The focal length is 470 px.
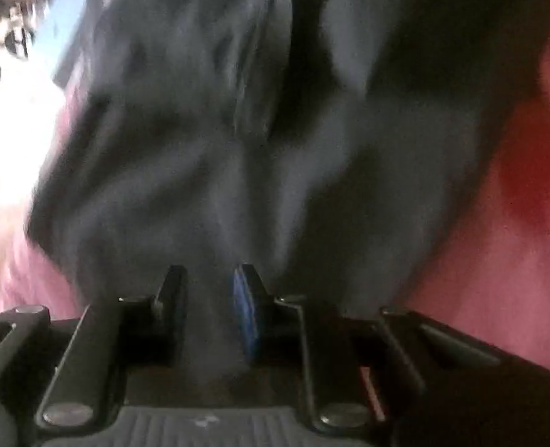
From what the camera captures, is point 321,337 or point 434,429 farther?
point 321,337

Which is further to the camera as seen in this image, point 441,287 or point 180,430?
point 441,287

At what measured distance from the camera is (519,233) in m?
0.192

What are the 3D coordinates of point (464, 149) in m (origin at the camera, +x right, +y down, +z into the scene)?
(0.087, -0.032, 0.200)

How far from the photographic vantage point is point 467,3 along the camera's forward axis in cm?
19.2

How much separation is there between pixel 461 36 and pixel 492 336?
137mm

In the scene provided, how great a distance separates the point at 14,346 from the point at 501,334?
7.59 inches

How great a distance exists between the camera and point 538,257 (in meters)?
0.186

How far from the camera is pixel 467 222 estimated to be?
0.677ft

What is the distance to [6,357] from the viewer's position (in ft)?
0.216

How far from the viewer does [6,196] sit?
1778 mm

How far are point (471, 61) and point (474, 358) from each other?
0.166m

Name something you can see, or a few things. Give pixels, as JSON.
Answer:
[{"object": "dark grey garment", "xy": [311, 46]}]

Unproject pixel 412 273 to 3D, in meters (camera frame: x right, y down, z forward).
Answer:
(0.065, 0.024, 0.215)

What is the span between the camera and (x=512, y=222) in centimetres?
19.4

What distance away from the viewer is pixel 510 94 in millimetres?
192

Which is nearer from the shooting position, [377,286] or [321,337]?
[321,337]
